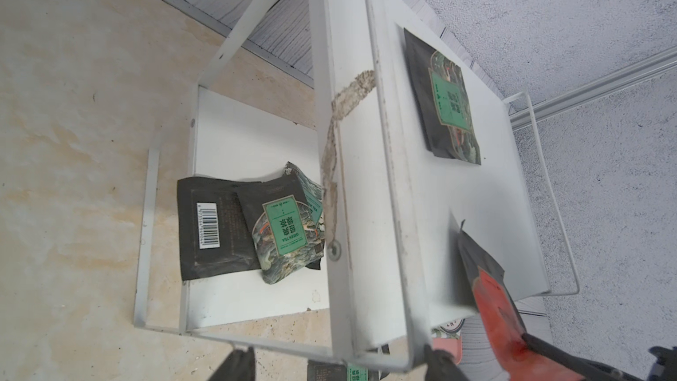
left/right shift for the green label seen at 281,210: 5 centimetres left
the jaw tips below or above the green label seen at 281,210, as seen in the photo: below
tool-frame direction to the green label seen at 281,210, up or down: down
